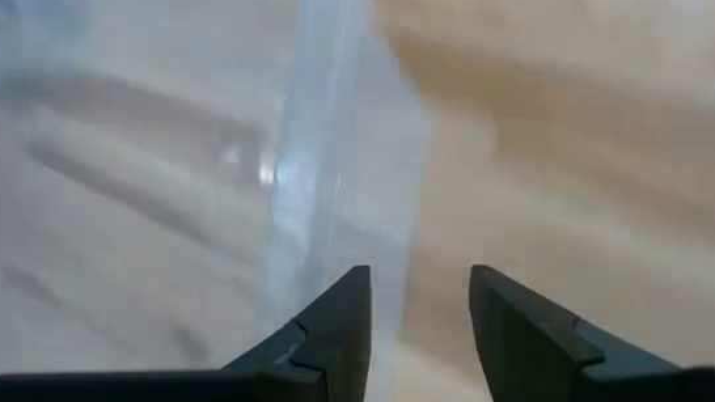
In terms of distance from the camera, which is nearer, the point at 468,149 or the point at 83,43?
the point at 468,149

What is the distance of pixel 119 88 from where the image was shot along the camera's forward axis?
0.34 m

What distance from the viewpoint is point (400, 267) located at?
237mm

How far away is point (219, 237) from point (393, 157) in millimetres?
131

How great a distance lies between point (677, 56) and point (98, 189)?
0.38 meters

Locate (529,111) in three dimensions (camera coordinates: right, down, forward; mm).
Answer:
(89, -46, 213)

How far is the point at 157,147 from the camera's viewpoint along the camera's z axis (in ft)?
1.04

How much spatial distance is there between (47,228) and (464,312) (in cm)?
34.1

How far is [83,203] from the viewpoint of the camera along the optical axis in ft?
1.14

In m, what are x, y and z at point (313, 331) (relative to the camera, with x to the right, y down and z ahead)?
(-0.007, 0.022, 0.070)

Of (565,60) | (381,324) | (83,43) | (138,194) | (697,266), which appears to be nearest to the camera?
(697,266)

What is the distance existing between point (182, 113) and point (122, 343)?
0.17 meters

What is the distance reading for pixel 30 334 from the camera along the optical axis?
1.191 feet

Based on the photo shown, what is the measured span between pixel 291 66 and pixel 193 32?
89 mm

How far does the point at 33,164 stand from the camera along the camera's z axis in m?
0.38

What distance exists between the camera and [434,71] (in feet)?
0.77

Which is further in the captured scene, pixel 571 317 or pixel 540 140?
pixel 540 140

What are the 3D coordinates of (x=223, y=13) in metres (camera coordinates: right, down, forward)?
(-0.091, -0.128, 0.300)

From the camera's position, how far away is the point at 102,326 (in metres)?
0.33

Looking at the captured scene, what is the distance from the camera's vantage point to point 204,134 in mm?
300

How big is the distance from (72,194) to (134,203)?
0.07 metres

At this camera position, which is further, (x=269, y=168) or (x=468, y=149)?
(x=269, y=168)

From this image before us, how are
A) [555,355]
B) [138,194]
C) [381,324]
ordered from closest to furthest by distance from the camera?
[555,355], [381,324], [138,194]
